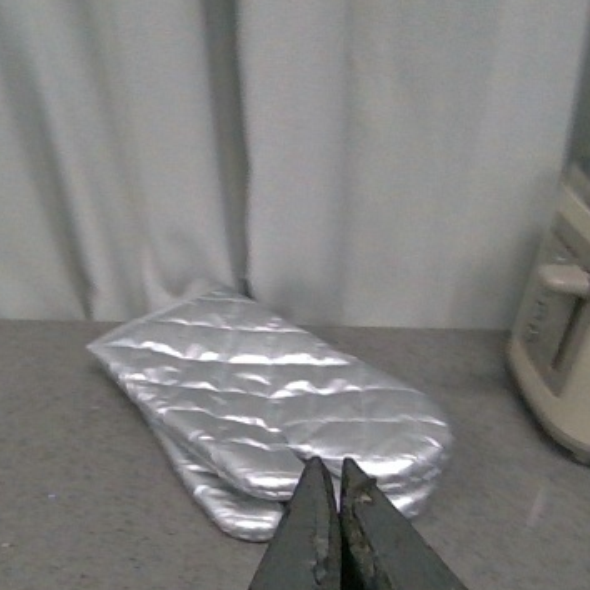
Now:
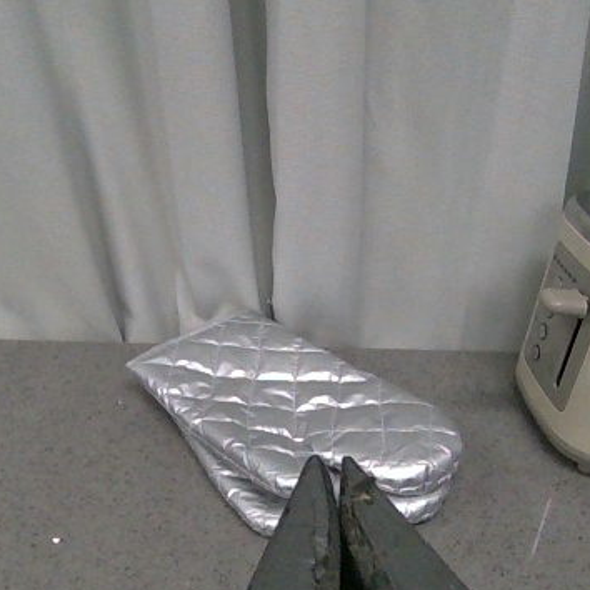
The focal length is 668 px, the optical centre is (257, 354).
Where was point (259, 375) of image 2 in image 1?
[231, 358]
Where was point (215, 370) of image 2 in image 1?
[185, 353]
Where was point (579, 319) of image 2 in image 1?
[579, 297]
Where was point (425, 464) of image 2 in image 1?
[411, 458]
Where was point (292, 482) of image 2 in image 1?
[268, 481]
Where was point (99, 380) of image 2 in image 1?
[59, 363]
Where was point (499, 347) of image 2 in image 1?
[490, 325]
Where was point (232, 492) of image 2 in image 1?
[200, 489]
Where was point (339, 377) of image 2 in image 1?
[318, 360]
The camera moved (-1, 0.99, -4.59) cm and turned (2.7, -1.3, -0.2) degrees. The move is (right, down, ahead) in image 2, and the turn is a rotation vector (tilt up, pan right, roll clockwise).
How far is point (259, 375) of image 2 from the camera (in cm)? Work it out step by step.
Same point in image 1: (231, 358)
Lens distortion: small
Corrected for the turn = (231, 358) rotated by (-2.7, 1.3, 0.2) degrees = (246, 389)
Shift in y = 389 - 375 = 14 px
Pixels from centre = 389 - 354 = 35 px
Depth = (focal length * move down - pixels from centre * move ahead) / shift = (668 * 0.99 - 35 * (-4.59)) / 14 = (661.32 - (-160.65)) / 14 = 821.97 / 14 = 58.7 cm
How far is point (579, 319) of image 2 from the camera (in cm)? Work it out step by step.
Same point in image 1: (579, 297)
Lens distortion: small
Corrected for the turn = (579, 297) rotated by (-2.7, 1.3, 0.2) degrees = (597, 329)
Shift in x = 597 - 579 = 18 px
Pixels from centre = 597 - 257 = 340 px
Depth = (focal length * move right - pixels from centre * move ahead) / shift = (668 * (-1) - 340 * (-4.59)) / 18 = (-668 - (-1560.6)) / 18 = 892.6 / 18 = 49.6 cm
